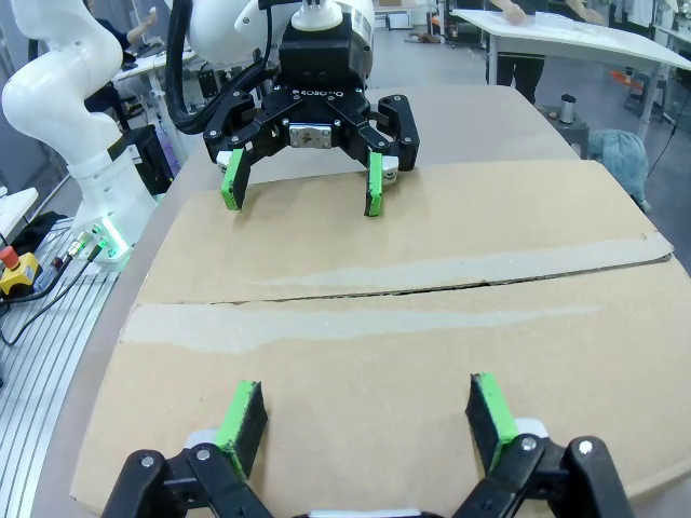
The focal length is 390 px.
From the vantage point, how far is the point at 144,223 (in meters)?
0.721

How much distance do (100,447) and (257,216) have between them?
0.171m

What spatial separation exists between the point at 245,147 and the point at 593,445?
0.281 meters

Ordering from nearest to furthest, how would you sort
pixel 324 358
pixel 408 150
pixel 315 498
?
1. pixel 315 498
2. pixel 324 358
3. pixel 408 150

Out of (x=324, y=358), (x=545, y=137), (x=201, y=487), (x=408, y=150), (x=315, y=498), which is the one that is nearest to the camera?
(x=201, y=487)

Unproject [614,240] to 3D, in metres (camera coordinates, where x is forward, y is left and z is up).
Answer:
(0.188, -0.158, 0.018)

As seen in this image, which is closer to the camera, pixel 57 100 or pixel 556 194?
pixel 556 194

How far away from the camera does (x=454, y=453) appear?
0.123 m

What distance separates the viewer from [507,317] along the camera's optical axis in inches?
6.41

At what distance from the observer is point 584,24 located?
1.369 metres

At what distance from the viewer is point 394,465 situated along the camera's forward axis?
0.404 ft

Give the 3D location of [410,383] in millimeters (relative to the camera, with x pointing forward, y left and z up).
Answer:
(147, -28, -43)

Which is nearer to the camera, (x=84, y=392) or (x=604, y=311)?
(x=604, y=311)

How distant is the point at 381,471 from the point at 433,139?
1.538 ft

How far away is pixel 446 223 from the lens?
217mm

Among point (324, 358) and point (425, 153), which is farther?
point (425, 153)

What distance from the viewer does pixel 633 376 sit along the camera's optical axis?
12.7 cm

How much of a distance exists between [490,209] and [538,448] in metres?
0.164

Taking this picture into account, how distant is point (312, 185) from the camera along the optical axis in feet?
1.016

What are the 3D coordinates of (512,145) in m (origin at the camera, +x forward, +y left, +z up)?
(0.451, -0.220, 0.161)

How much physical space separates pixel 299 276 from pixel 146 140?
2318 mm

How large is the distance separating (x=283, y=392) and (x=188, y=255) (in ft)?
0.410

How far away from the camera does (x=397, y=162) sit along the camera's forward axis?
27.7 cm
